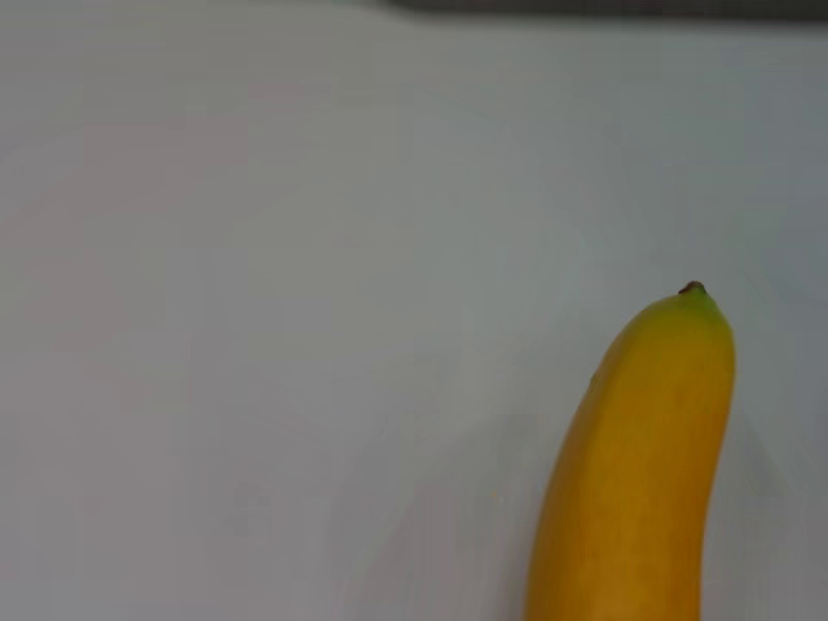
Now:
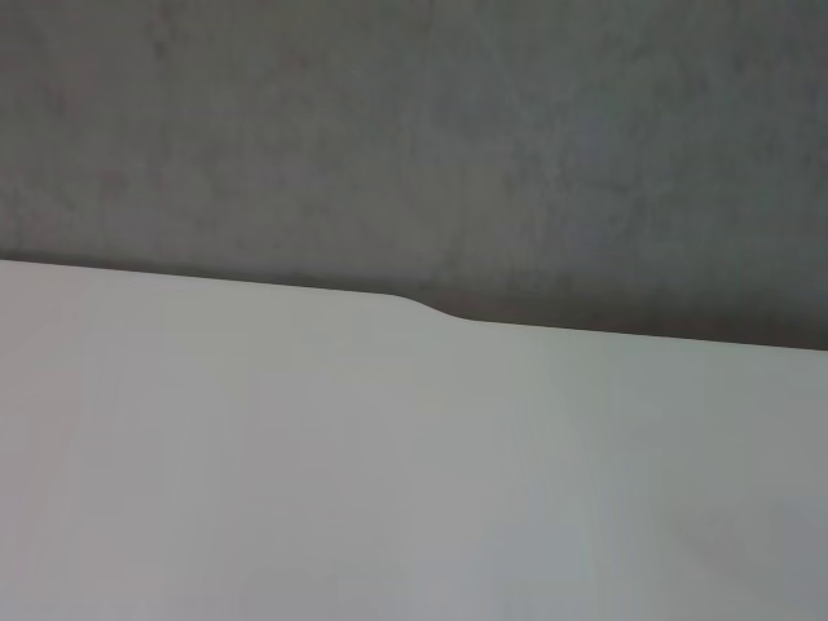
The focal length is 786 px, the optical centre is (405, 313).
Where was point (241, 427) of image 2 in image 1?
[169, 175]
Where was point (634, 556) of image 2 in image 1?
[628, 282]
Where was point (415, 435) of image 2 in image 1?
[375, 171]
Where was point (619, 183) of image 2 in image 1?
out of view
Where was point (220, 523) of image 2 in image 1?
[153, 279]
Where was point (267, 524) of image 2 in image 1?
[207, 277]
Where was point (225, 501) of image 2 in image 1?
[157, 256]
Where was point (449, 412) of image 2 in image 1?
[414, 143]
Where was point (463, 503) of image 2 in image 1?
[433, 241]
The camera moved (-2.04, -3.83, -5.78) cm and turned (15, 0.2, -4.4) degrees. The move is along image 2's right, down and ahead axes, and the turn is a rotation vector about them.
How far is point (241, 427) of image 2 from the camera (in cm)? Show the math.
Same point in image 1: (169, 175)
Lens distortion: small
Without the rotation = (169, 175) rotated by (-15, -0.2, 4.4) degrees = (173, 365)
Parallax in x = 173 - 241 = -68 px
Pixels from centre = 173 - 405 = -232 px
Depth = (focal length · move right - pixels from centre · move ahead) / parallax = (786 · (-2.04) - (-232) · (-5.78)) / (-68) = (-1603.44 - 1340.96) / (-68) = -2944.4 / (-68) = 43.3 cm
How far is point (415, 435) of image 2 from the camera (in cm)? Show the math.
Same point in image 1: (375, 171)
Lens distortion: small
Without the rotation = (375, 171) rotated by (-15, -0.2, 4.4) degrees = (376, 376)
Parallax in y = 376 - 435 = -59 px
Pixels from centre = 376 - 313 = 63 px
Depth = (focal length · move down - pixels from centre · move ahead) / parallax = (786 · (-3.83) - 63 · (-5.78)) / (-59) = (-3010.38 - (-364.14)) / (-59) = -2646.24 / (-59) = 44.9 cm
